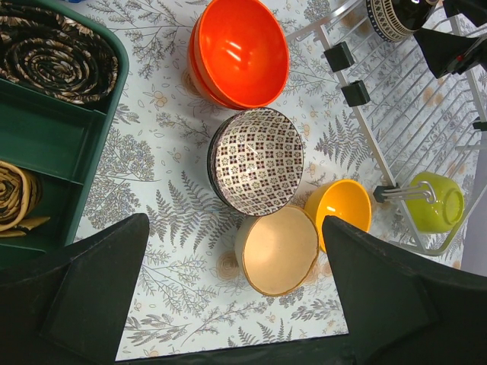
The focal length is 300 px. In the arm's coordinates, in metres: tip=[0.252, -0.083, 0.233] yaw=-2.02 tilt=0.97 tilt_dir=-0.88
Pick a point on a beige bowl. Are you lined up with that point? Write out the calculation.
Beige bowl: at (281, 249)
Spot straight below the gripper: (137, 196)
Gap right in the image: about 0.187 m
Gap up in the image: about -0.077 m
Image right, in the arm's axes = (cos(yaw), sin(yaw)) = (cos(-2.02), sin(-2.02)) = (-0.434, -0.901)
Image up, in the arm's axes = (-sin(yaw), cos(yaw)) = (0.901, -0.434)
Move = gap right * image right + gap up * image up = 0.187 * (-0.434, -0.901) + (-0.077) * (0.901, -0.434) = (-0.151, -0.135) m
New position = tip + move = (0.252, -0.083) + (-0.151, -0.135) = (0.101, -0.218) m
Length of the move = sqrt((-0.151)^2 + (-0.135)^2) = 0.203 m
Lined up (within 0.02 m)? 0.203 >= 0.02, so no
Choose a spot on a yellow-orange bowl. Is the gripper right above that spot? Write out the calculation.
Yellow-orange bowl: at (342, 209)
Spot straight below the gripper: (137, 196)
Gap right in the image: about 0.293 m
Gap up in the image: about -0.026 m
Image right, in the arm's axes = (cos(yaw), sin(yaw)) = (cos(-2.02), sin(-2.02)) = (-0.434, -0.901)
Image up, in the arm's axes = (-sin(yaw), cos(yaw)) = (0.901, -0.434)
Move = gap right * image right + gap up * image up = 0.293 * (-0.434, -0.901) + (-0.026) * (0.901, -0.434) = (-0.151, -0.253) m
New position = tip + move = (0.252, -0.083) + (-0.151, -0.253) = (0.101, -0.336) m
Length of the move = sqrt((-0.151)^2 + (-0.253)^2) = 0.295 m
Lined up (within 0.02 m)? 0.295 >= 0.02, so no
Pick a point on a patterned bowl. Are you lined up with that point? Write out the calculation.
Patterned bowl: at (259, 160)
Spot straight below the gripper: (137, 196)
Gap right in the image: about 0.140 m
Gap up in the image: about 0.043 m
Image right, in the arm's axes = (cos(yaw), sin(yaw)) = (cos(-2.02), sin(-2.02)) = (-0.434, -0.901)
Image up, in the arm's axes = (-sin(yaw), cos(yaw)) = (0.901, -0.434)
Move = gap right * image right + gap up * image up = 0.140 * (-0.434, -0.901) + 0.043 * (0.901, -0.434) = (-0.022, -0.145) m
New position = tip + move = (0.252, -0.083) + (-0.022, -0.145) = (0.230, -0.228) m
Length of the move = sqrt((-0.022)^2 + (-0.145)^2) = 0.147 m
Lined up (within 0.02 m)? 0.147 >= 0.02, so no
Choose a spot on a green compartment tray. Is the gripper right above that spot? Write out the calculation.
Green compartment tray: at (46, 137)
Spot straight below the gripper: (137, 196)
Gap right in the image: about -0.085 m
Gap up in the image: about 0.060 m
Image right, in the arm's axes = (cos(yaw), sin(yaw)) = (cos(-2.02), sin(-2.02)) = (-0.434, -0.901)
Image up, in the arm's axes = (-sin(yaw), cos(yaw)) = (0.901, -0.434)
Move = gap right * image right + gap up * image up = -0.085 * (-0.434, -0.901) + 0.060 * (0.901, -0.434) = (0.091, 0.051) m
New position = tip + move = (0.252, -0.083) + (0.091, 0.051) = (0.343, -0.032) m
Length of the move = sqrt(0.091^2 + 0.051^2) = 0.104 m
Lined up (within 0.02 m)? 0.104 >= 0.02, so no
